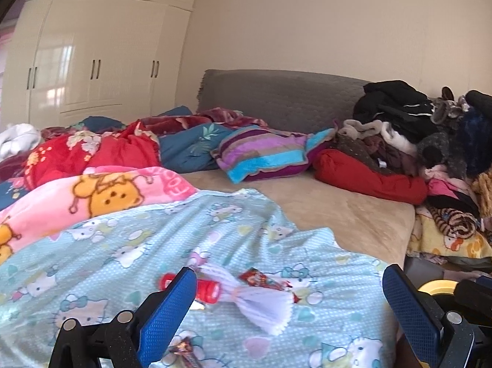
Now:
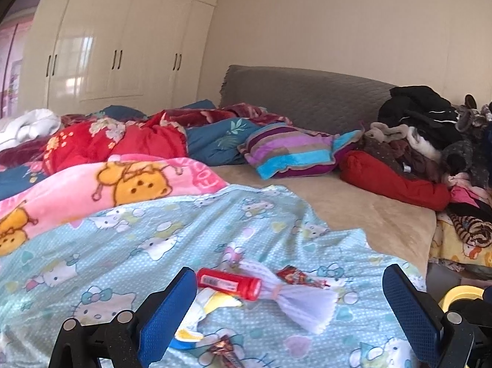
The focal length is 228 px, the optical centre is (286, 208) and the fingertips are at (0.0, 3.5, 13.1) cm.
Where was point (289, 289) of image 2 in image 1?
[246, 291]
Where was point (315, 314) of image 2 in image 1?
[272, 316]
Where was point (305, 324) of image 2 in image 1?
[263, 326]
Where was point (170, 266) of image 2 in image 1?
[139, 273]
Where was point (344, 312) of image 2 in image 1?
[306, 312]
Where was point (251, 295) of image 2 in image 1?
[210, 298]
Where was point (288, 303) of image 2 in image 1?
[247, 305]
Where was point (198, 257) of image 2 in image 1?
[164, 263]
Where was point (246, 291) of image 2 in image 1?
[204, 294]
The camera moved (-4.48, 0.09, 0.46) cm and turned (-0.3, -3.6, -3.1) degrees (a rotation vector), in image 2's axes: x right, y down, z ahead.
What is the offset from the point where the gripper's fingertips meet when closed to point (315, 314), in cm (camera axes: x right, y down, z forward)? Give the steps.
In image 1: (272, 316)
Lens distortion: too large to triangulate
Estimated depth ≈ 26.6 cm
Right of the camera ≈ 3.6 cm
Down from the camera ≈ 13.5 cm
Offset = (right, down, depth) - fingertips = (3.6, 13.5, 26.6) - (0.0, 3.5, 13.1) = (3.6, 10.0, 13.5) cm
Is that point where the fingertips would close? no
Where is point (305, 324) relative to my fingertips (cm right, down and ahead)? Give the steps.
In image 1: (263, 326)
Lens distortion: too large to triangulate
Estimated depth ≈ 26.0 cm
Right of the camera ≈ 2.4 cm
Down from the camera ≈ 14.7 cm
Offset = (right, down, depth) - fingertips = (2.4, 14.7, 26.0) - (0.0, 3.5, 13.1) = (2.4, 11.2, 12.9) cm
Is that point where the fingertips would close? no
